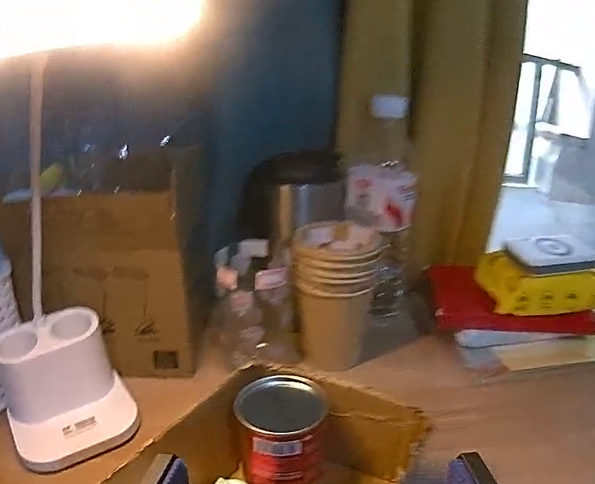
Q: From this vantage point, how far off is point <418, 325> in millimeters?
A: 473 millimetres
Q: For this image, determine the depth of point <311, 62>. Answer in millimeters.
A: 419 millimetres
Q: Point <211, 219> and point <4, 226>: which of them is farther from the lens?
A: point <211, 219>
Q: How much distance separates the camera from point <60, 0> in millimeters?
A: 168 millimetres
